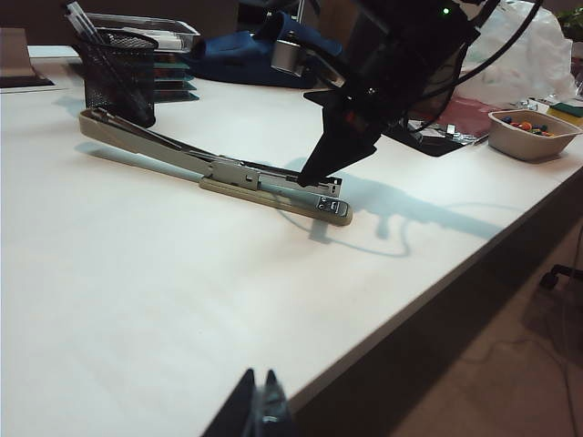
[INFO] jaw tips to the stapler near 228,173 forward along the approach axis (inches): 12.8
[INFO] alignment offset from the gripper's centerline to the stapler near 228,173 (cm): left 6.6 and down 8.3
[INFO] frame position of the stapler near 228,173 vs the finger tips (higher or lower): higher
